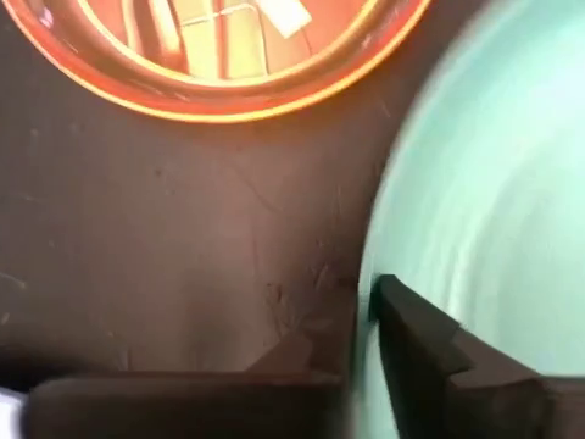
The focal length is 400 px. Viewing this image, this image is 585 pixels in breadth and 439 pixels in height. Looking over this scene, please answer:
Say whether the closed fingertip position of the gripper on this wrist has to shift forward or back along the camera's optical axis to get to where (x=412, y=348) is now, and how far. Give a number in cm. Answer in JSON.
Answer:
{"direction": "back", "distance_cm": 3.8}

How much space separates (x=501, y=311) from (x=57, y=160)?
0.535 feet

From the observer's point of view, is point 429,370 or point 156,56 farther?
point 156,56

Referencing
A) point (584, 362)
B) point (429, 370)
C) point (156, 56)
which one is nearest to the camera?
point (429, 370)

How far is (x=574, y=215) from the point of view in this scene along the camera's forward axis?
4.87 inches

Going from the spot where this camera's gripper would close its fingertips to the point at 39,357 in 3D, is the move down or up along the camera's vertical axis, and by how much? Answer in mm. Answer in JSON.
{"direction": "down", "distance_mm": 28}

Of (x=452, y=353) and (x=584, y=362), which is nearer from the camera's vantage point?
(x=452, y=353)

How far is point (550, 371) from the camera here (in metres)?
0.12

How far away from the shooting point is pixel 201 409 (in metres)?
0.04

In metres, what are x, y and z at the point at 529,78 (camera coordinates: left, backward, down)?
(-0.081, -0.128, -0.048)

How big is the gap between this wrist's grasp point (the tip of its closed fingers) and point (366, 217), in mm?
37

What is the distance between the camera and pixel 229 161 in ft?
0.47

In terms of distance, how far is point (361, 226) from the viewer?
13.8cm

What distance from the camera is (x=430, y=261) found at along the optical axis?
0.407 ft

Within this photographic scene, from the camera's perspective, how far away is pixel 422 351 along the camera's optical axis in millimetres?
65

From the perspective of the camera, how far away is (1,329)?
0.15m

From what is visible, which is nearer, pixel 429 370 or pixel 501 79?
pixel 429 370

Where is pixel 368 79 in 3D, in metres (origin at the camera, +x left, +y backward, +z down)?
(-0.028, -0.142, -0.051)

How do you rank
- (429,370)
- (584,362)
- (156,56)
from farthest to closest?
(156,56) → (584,362) → (429,370)

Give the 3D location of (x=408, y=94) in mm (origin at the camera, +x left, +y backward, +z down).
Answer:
(-42, -140, -45)

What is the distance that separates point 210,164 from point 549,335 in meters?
0.13

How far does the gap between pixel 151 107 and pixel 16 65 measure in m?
0.06

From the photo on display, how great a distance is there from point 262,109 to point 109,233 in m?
0.07

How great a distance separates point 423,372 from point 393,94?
0.344 feet

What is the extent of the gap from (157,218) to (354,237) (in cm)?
7.0

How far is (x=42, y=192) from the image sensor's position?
5.87 inches

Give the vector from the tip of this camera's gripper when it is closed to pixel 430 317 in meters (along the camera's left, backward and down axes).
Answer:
(-0.008, 0.032, -0.001)
